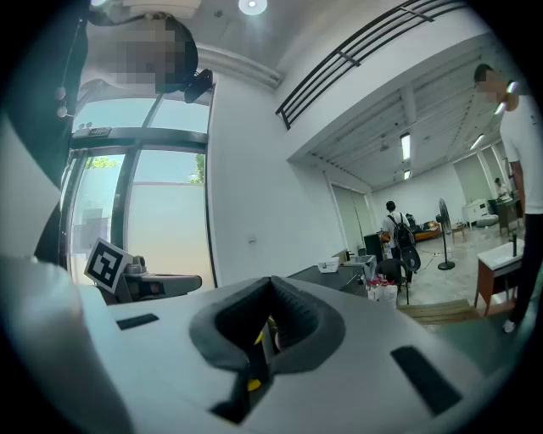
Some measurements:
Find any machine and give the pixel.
(371, 265)
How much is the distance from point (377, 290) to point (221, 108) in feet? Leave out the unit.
10.2
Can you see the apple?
nope
